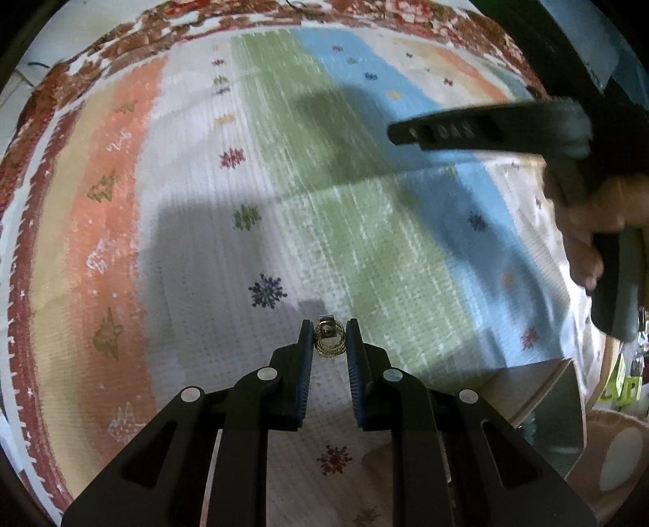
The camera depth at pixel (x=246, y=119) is 0.200 m.
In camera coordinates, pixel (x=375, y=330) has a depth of 0.154 m.
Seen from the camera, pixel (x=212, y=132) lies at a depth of 0.189 m.
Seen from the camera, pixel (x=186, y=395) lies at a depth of 0.060 m.
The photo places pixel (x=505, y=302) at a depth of 0.173 m.
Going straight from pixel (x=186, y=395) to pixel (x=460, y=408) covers 0.082 m.
